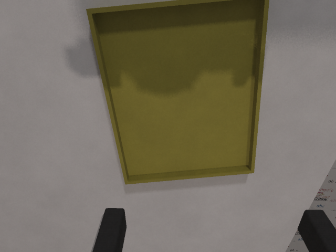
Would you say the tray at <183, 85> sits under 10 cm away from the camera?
no
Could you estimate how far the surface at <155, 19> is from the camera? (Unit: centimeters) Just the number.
20
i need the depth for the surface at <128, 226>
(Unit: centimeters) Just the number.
32
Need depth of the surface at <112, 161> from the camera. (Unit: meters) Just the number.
0.27
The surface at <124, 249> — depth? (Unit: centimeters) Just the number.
34
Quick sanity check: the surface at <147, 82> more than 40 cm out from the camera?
no
